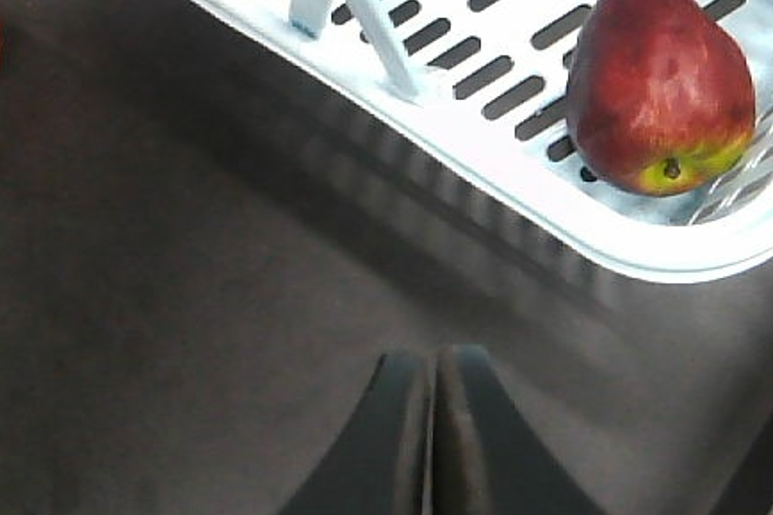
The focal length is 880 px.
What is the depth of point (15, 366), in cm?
42.2
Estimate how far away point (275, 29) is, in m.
0.276
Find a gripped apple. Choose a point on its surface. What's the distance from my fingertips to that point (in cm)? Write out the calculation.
Where the fingertips would meet: pixel (428, 404), depth ≈ 12.0 cm
Gripped apple: pixel (659, 84), depth ≈ 32.0 cm
Ahead = object depth - fingertip depth = 32.0 - 12.0 = 20.0 cm
Right of the fingertips ≈ 8.4 cm
Down from the fingertips ≈ -6.6 cm
Total distance = √(ahead² + right² + down²) = √(20.0² + 8.4² + (-6.6)²) = 22.7 cm
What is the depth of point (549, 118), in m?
0.401
